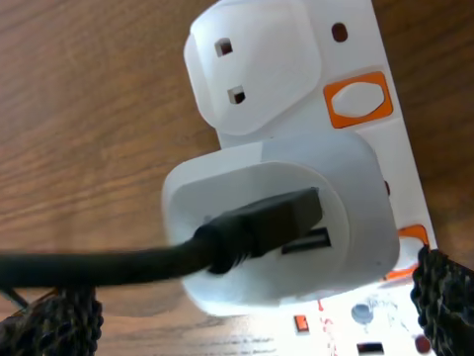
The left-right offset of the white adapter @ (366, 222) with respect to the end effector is 3.1 cm right.
